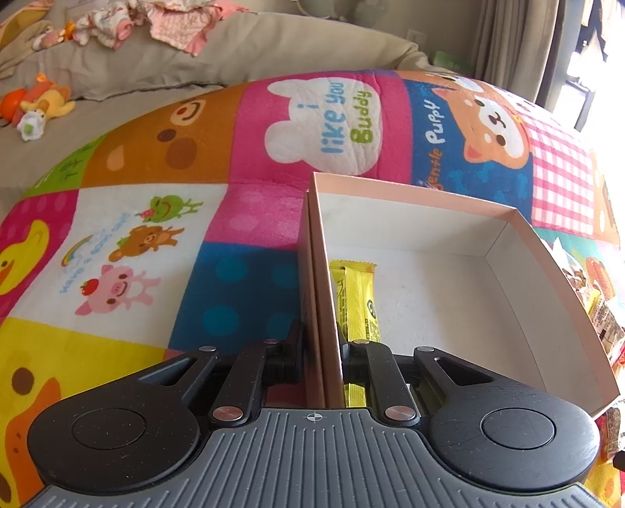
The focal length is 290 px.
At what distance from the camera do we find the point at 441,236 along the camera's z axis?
0.228 metres

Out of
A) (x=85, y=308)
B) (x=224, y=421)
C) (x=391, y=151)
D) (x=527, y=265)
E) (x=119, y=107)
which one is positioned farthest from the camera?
(x=119, y=107)

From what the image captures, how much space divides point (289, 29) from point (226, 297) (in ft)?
2.945

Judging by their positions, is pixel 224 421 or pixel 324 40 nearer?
pixel 224 421

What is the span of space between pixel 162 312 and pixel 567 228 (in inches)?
20.97

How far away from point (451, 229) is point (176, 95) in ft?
2.881

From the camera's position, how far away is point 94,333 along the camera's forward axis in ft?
0.491

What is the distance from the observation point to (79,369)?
0.129 m

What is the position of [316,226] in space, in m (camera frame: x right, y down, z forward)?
(0.000, -0.017, 0.156)

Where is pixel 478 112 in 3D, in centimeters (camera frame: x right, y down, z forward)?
(22.1, -19.9, 31.7)

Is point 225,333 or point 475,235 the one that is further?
point 475,235

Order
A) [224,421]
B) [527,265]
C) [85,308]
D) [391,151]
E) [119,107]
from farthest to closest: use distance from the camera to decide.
[119,107] > [391,151] > [527,265] > [85,308] > [224,421]

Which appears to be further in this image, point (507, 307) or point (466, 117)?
point (466, 117)

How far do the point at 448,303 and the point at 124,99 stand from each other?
3.575 feet

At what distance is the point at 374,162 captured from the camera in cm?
30.2

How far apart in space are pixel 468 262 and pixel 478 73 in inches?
33.99

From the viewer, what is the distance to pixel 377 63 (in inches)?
29.64

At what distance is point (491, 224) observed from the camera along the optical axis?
0.739ft

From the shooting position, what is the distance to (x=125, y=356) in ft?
0.472

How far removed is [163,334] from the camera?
0.161 m

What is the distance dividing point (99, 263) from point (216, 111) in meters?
0.206

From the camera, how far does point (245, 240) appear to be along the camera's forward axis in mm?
229

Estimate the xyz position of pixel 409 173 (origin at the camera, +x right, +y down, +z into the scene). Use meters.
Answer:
(0.104, -0.095, 0.306)
